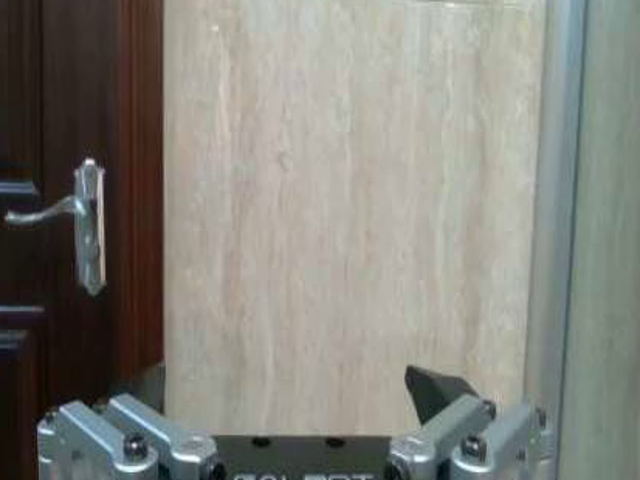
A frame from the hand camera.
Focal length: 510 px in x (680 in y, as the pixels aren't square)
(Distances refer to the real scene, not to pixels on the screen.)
Pixel (59, 47) lies at a distance from pixel (261, 352) of about 42.4 cm.
Pixel (586, 195) lies at a distance from pixel (261, 5) of about 44.1 cm.
Pixel (470, 270) lies at a distance from pixel (533, 347) of about 12.1 cm.
The camera is separated from pixel (261, 352) by 65.8 cm.
The depth of pixel (586, 195) is 66.5 cm.
